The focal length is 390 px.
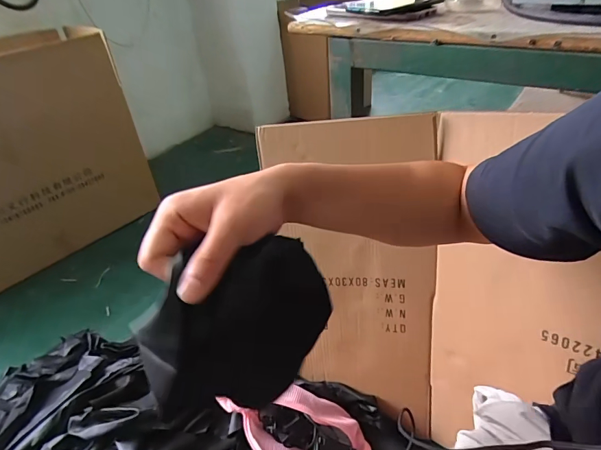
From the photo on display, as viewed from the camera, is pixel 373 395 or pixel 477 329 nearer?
pixel 477 329

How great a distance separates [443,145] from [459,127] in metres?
0.038

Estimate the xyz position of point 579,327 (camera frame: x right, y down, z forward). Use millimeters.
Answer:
(390, 143, 543)

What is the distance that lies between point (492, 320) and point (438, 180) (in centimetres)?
33.9

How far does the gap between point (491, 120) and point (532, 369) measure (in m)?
0.398

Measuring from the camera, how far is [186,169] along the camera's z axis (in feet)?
6.397

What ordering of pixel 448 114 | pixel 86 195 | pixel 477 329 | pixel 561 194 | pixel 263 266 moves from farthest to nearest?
1. pixel 86 195
2. pixel 477 329
3. pixel 448 114
4. pixel 263 266
5. pixel 561 194

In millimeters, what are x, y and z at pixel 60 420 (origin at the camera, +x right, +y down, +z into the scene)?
(-455, 370, 733)

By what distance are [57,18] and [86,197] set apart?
0.737m

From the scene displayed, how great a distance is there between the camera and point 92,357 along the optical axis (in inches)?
35.36

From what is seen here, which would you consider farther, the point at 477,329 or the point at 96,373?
the point at 96,373

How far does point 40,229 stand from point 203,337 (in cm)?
131.0

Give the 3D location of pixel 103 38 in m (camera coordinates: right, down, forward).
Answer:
(-0.694, -0.655, 1.362)

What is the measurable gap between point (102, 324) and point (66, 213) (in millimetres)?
439

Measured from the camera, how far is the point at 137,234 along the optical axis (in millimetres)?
1569

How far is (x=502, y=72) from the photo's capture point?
0.466 meters

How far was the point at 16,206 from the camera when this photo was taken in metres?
1.260

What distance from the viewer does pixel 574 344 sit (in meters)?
0.553

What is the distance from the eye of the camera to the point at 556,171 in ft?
0.879

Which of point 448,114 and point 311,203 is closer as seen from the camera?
point 311,203

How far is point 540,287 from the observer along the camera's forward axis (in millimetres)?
545

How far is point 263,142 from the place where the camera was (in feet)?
2.091

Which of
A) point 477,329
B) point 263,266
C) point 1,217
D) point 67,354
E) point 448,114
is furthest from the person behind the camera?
point 1,217
